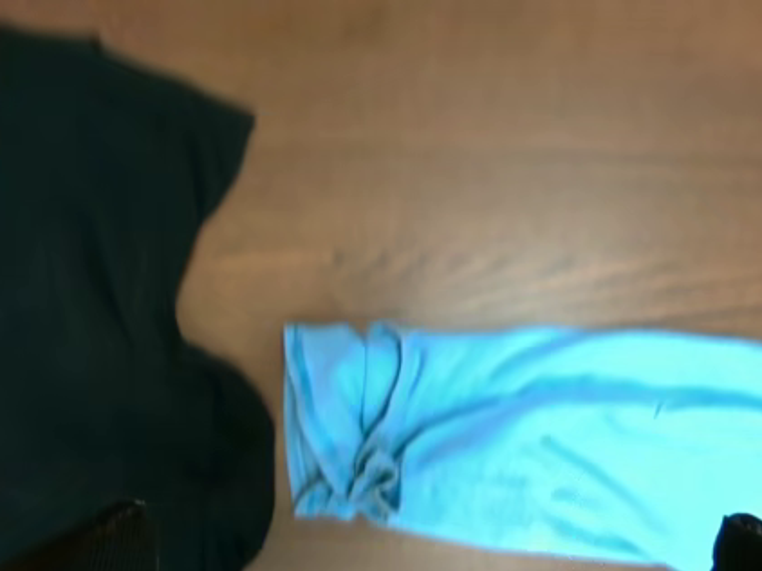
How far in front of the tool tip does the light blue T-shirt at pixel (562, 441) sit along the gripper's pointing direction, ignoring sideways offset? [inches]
11.6 inches

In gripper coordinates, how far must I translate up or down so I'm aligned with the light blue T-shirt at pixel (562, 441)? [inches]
8.0 inches down

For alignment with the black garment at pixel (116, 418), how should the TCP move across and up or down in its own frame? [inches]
9.1 inches left, 6.8 inches down

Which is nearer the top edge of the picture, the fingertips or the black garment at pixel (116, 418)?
the black garment at pixel (116, 418)

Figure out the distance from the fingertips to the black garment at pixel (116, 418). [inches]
15.7 inches

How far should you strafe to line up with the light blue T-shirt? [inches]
3.8 inches right

